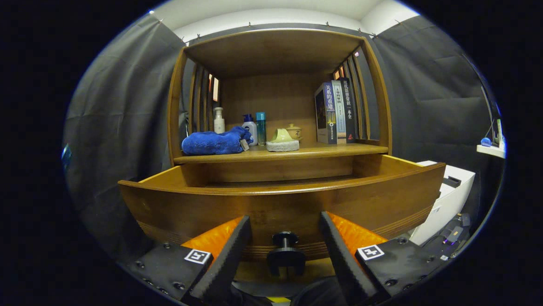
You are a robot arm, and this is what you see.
Prompt: depth from camera for the wooden drawer @ [279, 202]
Answer in centimeters.
Response: 14.0 cm

Prompt: Less than 90 cm from the camera: is that where the spot at [334, 72] is?
Response: Yes

Prompt: Which one is closer to the lens, the spot at [292, 157] or the spot at [354, 198], in this image?
Response: The spot at [354, 198]

